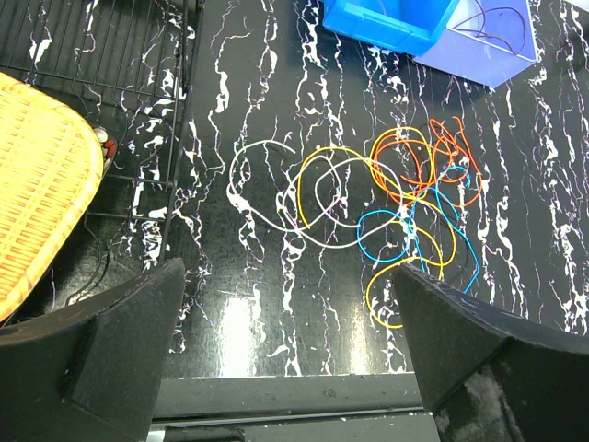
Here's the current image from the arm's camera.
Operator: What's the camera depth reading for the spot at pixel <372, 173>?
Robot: 45.2 cm.
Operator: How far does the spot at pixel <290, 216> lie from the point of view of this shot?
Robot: 40.0 cm.
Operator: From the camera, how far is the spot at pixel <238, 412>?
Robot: 34.9 cm.
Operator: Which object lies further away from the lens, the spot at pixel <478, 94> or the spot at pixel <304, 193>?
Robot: The spot at pixel <478, 94>.
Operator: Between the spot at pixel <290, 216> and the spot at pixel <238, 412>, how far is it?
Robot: 20.6 cm.
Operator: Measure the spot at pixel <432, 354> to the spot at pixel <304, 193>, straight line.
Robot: 31.2 cm.
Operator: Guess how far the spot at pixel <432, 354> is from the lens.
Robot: 11.2 cm.
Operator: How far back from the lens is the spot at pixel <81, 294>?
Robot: 31.2 cm.
